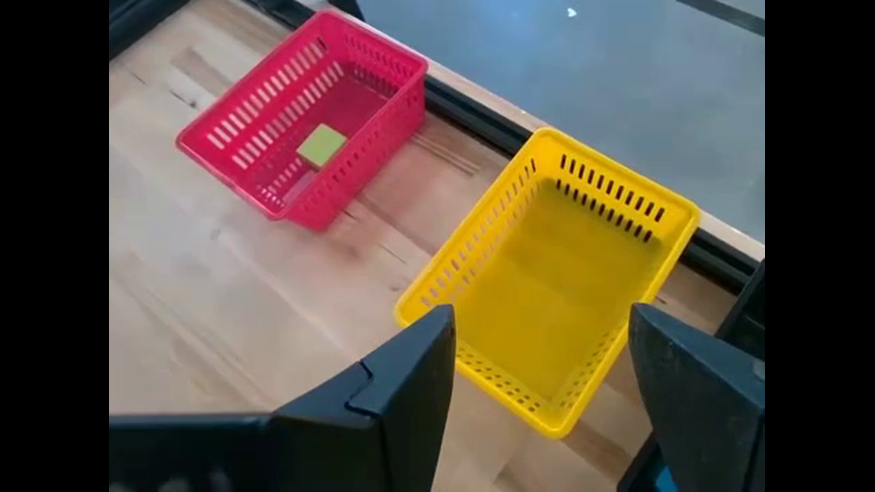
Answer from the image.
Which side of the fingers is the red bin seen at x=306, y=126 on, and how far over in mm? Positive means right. -174
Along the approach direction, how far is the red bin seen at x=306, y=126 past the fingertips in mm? 280
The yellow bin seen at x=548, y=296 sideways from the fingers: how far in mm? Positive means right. 20
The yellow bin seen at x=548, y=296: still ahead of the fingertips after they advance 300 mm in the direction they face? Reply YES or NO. NO.
